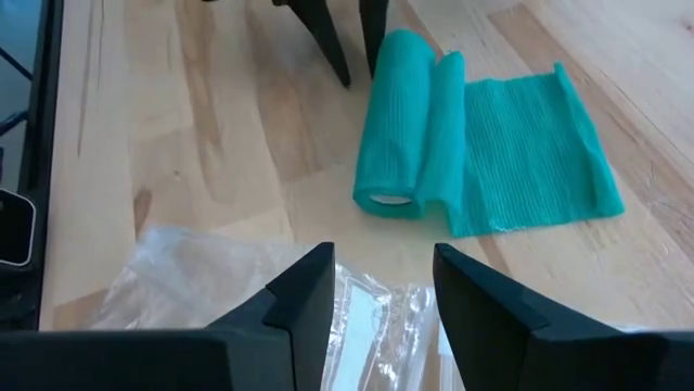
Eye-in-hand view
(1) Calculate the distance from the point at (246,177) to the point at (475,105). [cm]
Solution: Roughly 14.6 centimeters.
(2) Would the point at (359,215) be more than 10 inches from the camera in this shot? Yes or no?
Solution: No
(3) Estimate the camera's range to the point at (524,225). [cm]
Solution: 18.0 centimeters, roughly.
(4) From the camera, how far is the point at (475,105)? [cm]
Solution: Looks like 21.6 centimeters.
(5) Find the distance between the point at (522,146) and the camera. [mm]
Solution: It's 200 millimeters away.
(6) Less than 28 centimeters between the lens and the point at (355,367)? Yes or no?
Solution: Yes
